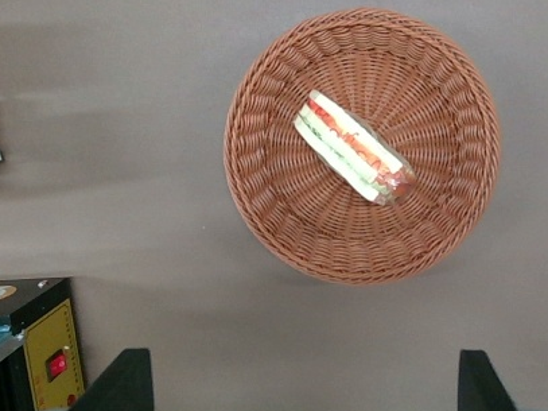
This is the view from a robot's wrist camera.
Q1. Where should a robot be, right or left of the round reddish-brown basket seen at [381, 62], to pull it away from the side edge of the picture it's nearest?
A1. left

Q2. For a person standing where the camera is and facing the same way, which hand, right or left, is nearer to the round reddish-brown basket seen at [381, 62]?
A2. right

